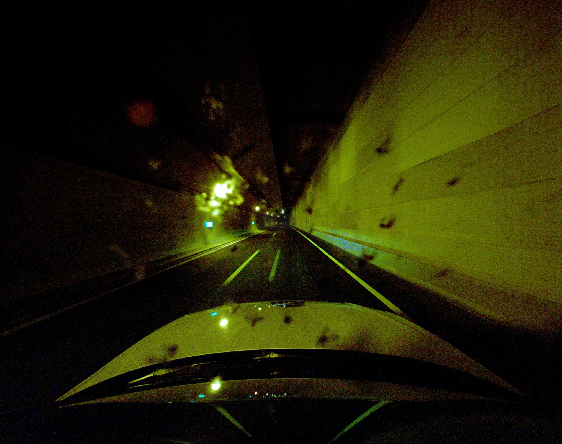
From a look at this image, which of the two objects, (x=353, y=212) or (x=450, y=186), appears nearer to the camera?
(x=450, y=186)

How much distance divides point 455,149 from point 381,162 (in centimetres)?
375

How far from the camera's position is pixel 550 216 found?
119 inches

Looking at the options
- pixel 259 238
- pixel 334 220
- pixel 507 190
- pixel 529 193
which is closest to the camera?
pixel 529 193

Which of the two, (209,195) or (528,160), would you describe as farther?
(209,195)

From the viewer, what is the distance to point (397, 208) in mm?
7227

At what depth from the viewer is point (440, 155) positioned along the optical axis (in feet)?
16.9

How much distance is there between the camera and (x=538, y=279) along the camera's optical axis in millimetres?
3165

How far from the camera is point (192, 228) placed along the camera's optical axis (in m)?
12.5

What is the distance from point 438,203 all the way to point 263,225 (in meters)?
46.0

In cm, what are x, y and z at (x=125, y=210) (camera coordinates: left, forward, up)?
(555, 731, 35)

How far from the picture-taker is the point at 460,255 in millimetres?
4593

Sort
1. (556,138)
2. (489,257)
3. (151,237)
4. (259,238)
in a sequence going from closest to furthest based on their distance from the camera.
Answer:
(556,138)
(489,257)
(151,237)
(259,238)

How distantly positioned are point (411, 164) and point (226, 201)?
14.9 metres

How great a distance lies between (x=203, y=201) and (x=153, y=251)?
5780 mm

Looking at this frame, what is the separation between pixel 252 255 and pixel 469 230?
7547mm

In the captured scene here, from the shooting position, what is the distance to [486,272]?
13.1 ft

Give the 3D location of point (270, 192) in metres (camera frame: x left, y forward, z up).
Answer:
(2.42, 34.44, 4.51)

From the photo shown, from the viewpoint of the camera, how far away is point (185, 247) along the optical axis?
1109 centimetres

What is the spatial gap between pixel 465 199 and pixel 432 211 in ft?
3.37

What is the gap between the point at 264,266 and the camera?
7204 millimetres

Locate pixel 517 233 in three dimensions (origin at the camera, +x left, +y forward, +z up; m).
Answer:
(-3.83, 3.46, -0.21)

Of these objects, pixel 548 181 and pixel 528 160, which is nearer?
pixel 548 181
